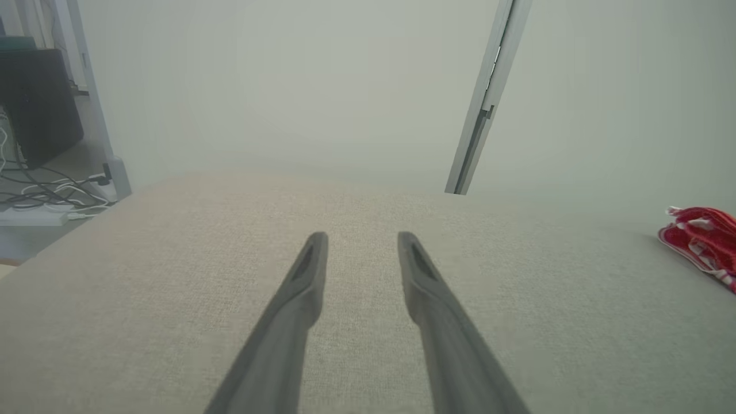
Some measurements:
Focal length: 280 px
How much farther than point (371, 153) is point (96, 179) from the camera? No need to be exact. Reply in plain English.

0.30 m farther.

